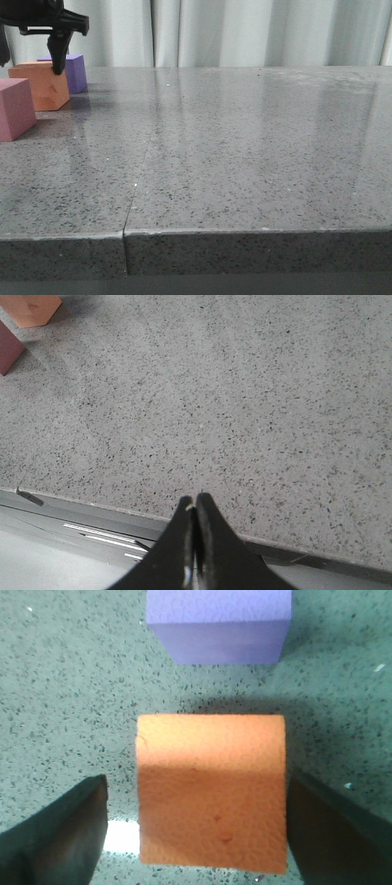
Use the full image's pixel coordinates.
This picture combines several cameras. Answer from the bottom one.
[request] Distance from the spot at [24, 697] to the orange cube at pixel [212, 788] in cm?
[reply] 15.4
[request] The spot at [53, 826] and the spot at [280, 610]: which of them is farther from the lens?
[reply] spot at [280, 610]
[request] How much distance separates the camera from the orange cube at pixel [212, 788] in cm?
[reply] 12.4
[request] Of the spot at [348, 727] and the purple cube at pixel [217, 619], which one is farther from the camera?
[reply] spot at [348, 727]
